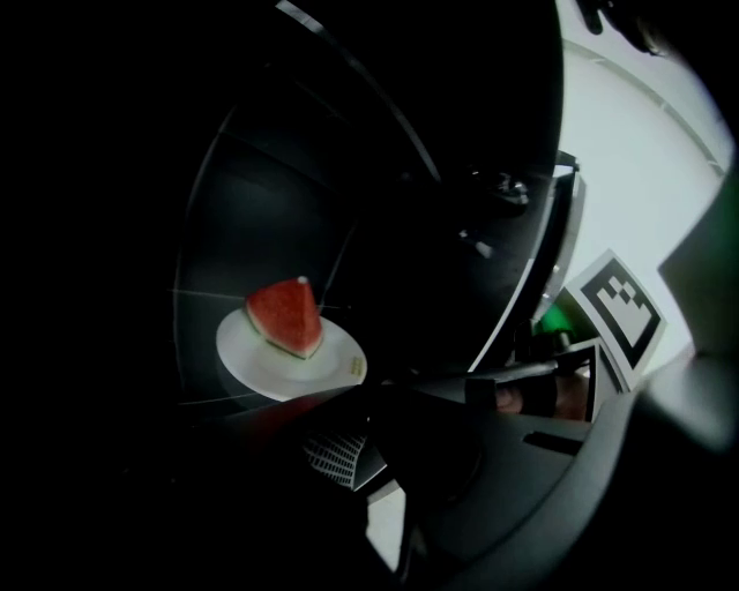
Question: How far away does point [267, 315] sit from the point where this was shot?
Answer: 6.0 inches

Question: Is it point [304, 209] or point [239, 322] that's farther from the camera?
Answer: point [304, 209]

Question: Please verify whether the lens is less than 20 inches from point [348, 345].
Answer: yes

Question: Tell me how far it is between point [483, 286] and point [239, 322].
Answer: 11.3 inches

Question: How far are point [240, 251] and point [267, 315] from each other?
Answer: 6.0 inches

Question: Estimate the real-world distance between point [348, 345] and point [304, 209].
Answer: 9.2 inches

